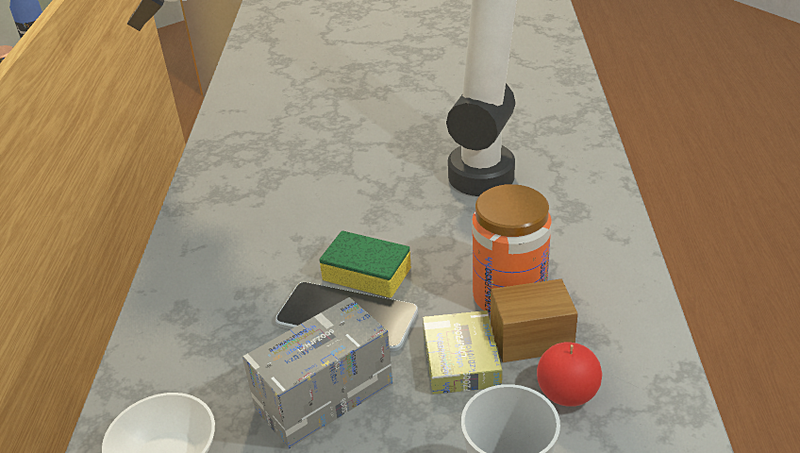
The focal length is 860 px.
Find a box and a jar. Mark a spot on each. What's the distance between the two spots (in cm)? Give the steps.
Box: pixel (319, 371), depth ≈ 80.1 cm
Jar: pixel (509, 240), depth ≈ 88.0 cm
Offset across the image ≈ 22.4 cm
Depth offset = 88.0 - 80.1 = 7.9 cm
Straight-line distance = √(offset across the image² + depth offset²) = √(22.4² + 7.9²) = 23.8 cm
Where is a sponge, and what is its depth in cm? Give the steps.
Pixel: (365, 263)
Edge pixels: (323, 253), (406, 273)
Size in the image = √((406 - 323)² + (273 - 253)²) = 85 px
Actual size ≈ 10.0 cm
Depth = focal length · actual size / size in the image = 860 · 10.0 / 85 = 101.2 cm
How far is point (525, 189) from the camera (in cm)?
92.0
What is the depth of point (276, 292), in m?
1.009
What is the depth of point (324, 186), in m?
1.177
